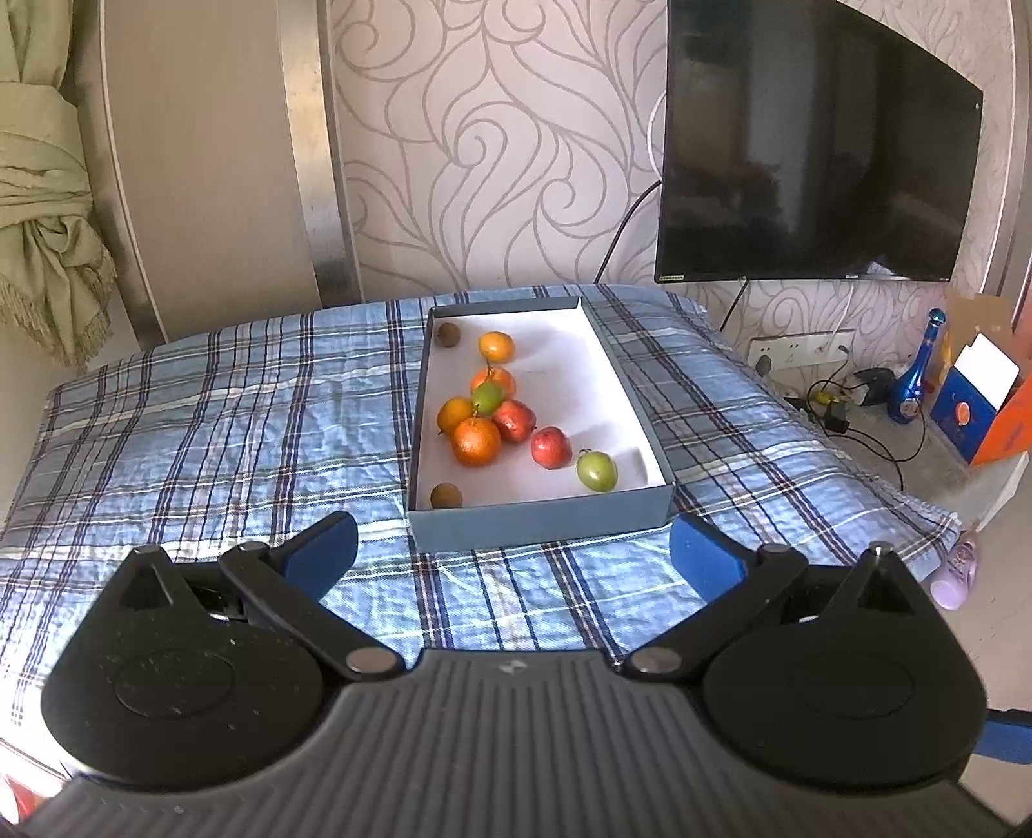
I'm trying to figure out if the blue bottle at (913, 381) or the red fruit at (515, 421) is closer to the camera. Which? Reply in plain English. Of the blue bottle at (913, 381) and the red fruit at (515, 421), the camera is closer to the red fruit.
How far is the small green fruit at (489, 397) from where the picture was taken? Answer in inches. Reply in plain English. In this image, the depth of the small green fruit at (489, 397) is roughly 15.3 inches.
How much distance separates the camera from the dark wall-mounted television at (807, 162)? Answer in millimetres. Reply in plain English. The dark wall-mounted television at (807, 162) appears at a camera distance of 612 millimetres.
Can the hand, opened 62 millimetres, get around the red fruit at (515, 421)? yes
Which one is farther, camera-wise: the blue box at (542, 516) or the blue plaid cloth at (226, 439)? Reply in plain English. From the camera's viewpoint, the farther of the blue box at (542, 516) and the blue plaid cloth at (226, 439) is the blue plaid cloth.
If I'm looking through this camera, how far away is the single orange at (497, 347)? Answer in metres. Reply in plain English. In camera coordinates, the single orange at (497, 347) has a depth of 0.479 metres.
